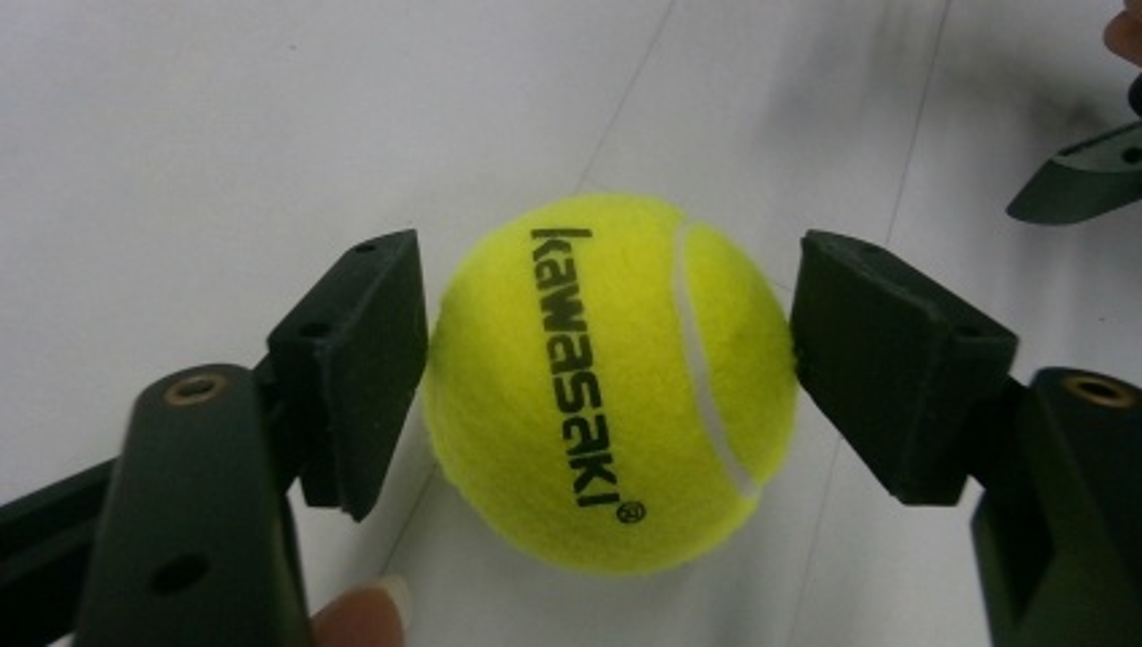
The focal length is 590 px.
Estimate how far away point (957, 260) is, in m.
0.185
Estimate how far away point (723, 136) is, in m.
0.177
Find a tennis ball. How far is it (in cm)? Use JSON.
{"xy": [612, 384], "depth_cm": 8.2}
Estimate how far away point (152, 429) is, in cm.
6.5
